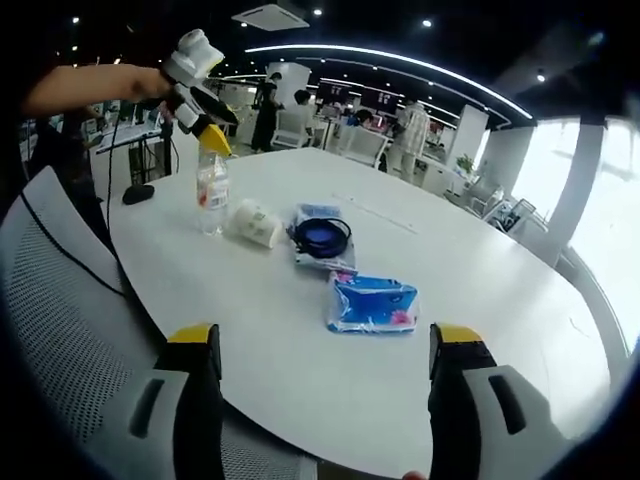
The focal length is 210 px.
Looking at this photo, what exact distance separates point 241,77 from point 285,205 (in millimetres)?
6924

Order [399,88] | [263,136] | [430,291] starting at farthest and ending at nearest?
[399,88] → [263,136] → [430,291]

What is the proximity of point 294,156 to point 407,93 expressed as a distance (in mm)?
5840

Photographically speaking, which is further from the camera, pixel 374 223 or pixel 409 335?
pixel 374 223

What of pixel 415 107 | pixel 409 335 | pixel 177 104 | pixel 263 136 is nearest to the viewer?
pixel 177 104

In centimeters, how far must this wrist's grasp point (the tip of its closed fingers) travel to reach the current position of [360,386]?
13.8

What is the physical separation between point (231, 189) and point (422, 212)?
0.66 metres

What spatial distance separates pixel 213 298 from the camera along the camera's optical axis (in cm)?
25.1

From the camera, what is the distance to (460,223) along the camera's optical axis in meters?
0.75

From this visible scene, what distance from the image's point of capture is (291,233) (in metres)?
0.41

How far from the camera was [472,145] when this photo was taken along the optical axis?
4.12 meters

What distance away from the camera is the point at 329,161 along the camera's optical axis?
1.03 metres

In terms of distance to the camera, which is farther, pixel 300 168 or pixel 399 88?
pixel 399 88

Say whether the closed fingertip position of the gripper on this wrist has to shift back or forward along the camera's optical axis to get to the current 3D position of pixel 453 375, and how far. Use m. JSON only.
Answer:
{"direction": "back", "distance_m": 0.069}

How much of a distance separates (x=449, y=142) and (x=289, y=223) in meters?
6.07

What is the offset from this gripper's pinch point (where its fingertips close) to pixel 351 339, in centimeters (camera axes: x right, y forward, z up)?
(2.5, 12.2, -8.0)

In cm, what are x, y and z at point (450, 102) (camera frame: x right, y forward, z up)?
(345.8, 412.2, 364.0)

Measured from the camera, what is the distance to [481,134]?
389.3 cm

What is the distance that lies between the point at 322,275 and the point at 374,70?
19.454 feet

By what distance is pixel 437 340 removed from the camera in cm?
8.6

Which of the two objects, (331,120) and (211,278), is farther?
(331,120)

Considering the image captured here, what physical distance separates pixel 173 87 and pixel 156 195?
0.37m

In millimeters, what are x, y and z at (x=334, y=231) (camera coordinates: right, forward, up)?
(21, 422, 8)

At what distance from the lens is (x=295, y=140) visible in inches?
111.48

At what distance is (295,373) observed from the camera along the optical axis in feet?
0.64

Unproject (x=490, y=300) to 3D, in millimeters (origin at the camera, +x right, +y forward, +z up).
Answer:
(396, 367, -155)

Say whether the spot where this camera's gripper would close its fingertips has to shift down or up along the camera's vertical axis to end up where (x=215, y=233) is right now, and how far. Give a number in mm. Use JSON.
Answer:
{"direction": "up", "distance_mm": 59}
